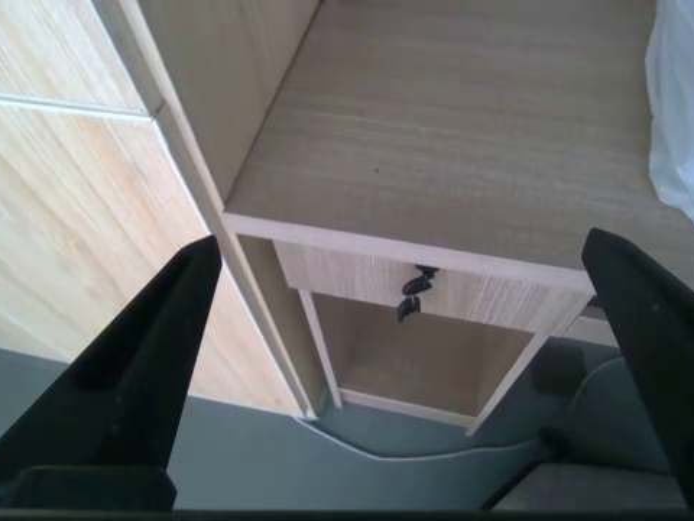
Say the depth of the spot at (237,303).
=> 51.5 centimeters
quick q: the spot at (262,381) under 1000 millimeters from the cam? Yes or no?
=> Yes
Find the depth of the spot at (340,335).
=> 80.8 centimeters
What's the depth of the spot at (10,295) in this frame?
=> 64.1 centimeters
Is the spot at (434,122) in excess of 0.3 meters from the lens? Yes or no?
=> Yes
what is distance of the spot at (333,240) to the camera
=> 39.5 centimeters
